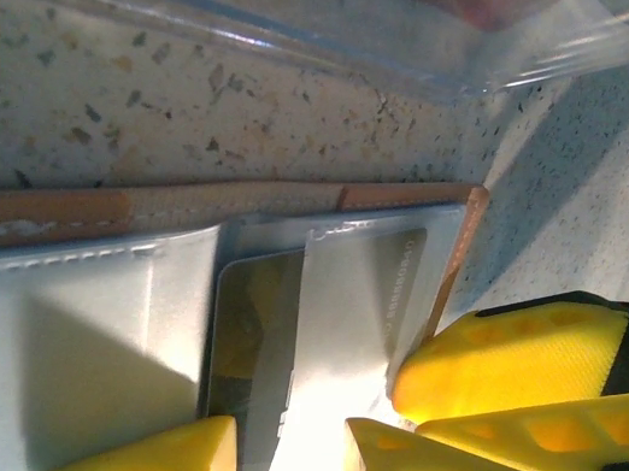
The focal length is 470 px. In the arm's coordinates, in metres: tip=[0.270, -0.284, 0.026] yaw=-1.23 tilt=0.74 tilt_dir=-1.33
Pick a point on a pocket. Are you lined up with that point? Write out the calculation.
Pocket: at (359, 300)
Spot straight below the gripper: (258, 415)
Error right in the picture ≈ 0.029 m
Error up in the picture ≈ 0.016 m
Picture right, in the arm's axes = (cos(yaw), sin(yaw)) = (cos(-1.23), sin(-1.23)) = (0.334, -0.942)
Picture up, in the arm's axes = (-sin(yaw), cos(yaw)) = (0.942, 0.334)
Move = error right * picture right + error up * picture up = 0.029 * (0.334, -0.942) + 0.016 * (0.942, 0.334) = (0.025, -0.022) m
New position = tip + move = (0.270, -0.284) + (0.025, -0.022) = (0.295, -0.306) m
Length of the move = sqrt(0.025^2 + (-0.022)^2) = 0.033 m
Lined up (within 0.02 m)? 0.033 >= 0.02, so no
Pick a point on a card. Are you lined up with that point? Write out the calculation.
Card: at (257, 330)
Spot straight below the gripper: (258, 415)
Error right in the picture ≈ 0.001 m
Error up in the picture ≈ 0.022 m
Picture right, in the arm's axes = (cos(yaw), sin(yaw)) = (cos(-1.23), sin(-1.23)) = (0.334, -0.942)
Picture up, in the arm's axes = (-sin(yaw), cos(yaw)) = (0.942, 0.334)
Move = error right * picture right + error up * picture up = 0.001 * (0.334, -0.942) + 0.022 * (0.942, 0.334) = (0.021, 0.006) m
New position = tip + move = (0.270, -0.284) + (0.021, 0.006) = (0.291, -0.278) m
Length of the move = sqrt(0.021^2 + 0.006^2) = 0.022 m
Lined up (within 0.02 m)? 0.022 >= 0.02, so no
